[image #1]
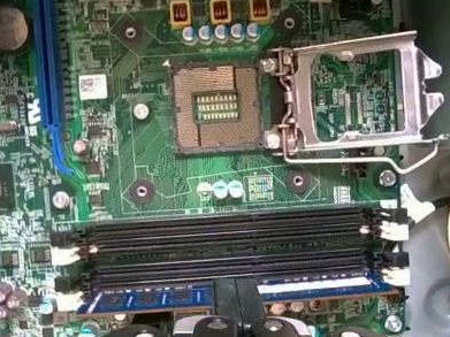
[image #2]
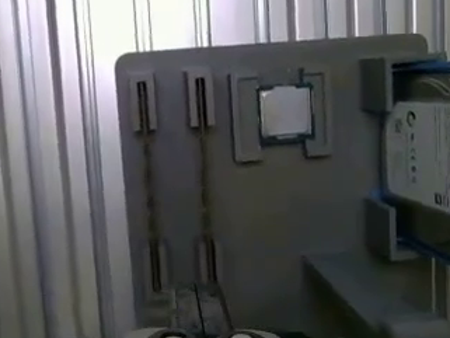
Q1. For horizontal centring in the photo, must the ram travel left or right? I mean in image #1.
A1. right

